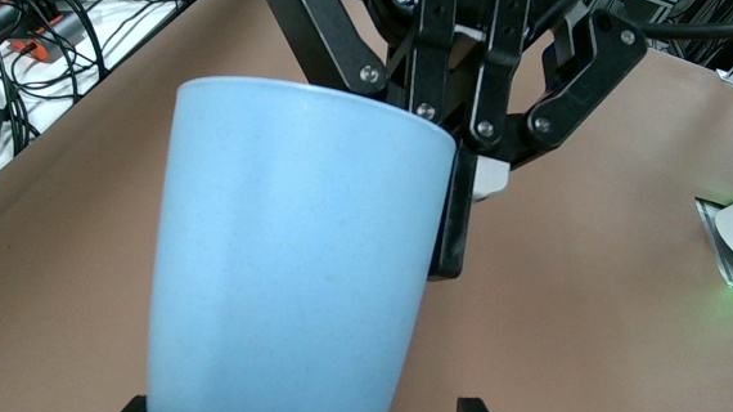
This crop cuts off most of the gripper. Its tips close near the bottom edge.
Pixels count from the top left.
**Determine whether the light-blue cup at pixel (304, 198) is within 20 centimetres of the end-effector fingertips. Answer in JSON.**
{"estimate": true}

